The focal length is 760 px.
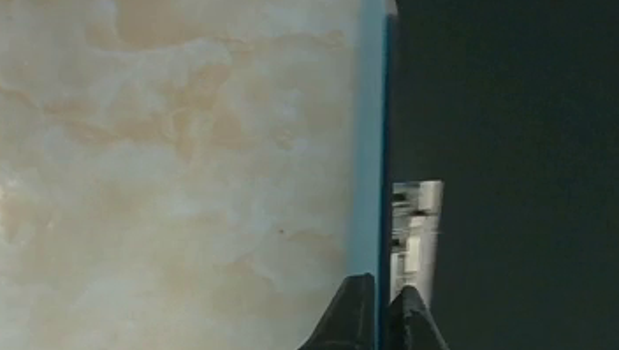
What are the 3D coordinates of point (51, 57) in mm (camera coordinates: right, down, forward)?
(-101, -46, 312)

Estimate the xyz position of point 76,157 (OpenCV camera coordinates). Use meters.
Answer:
(-0.095, -0.007, 0.325)

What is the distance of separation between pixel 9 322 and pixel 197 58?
0.454ft

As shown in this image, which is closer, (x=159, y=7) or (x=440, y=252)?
(x=159, y=7)

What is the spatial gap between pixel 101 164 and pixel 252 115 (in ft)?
0.220

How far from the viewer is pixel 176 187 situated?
1.115 ft

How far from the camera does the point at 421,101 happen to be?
0.358m

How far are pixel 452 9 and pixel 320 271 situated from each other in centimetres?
14.0

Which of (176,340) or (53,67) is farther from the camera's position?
(176,340)

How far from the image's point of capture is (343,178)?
0.362 metres

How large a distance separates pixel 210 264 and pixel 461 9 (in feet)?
0.545

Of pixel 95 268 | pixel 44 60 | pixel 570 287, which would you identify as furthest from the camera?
pixel 570 287

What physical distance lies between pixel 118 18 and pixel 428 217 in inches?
6.67

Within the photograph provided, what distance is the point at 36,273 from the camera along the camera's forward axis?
1.090 feet

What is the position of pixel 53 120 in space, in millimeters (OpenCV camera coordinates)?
(-102, -22, 319)

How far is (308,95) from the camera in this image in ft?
1.135

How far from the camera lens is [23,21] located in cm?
30.6

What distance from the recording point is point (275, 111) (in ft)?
1.126

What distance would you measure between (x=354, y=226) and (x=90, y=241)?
0.396 feet

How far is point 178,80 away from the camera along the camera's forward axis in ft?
1.076

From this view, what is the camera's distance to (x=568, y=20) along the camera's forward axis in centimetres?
37.2

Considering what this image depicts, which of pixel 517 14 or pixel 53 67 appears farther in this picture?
pixel 517 14

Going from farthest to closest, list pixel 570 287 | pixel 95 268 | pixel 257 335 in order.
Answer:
pixel 570 287 → pixel 257 335 → pixel 95 268
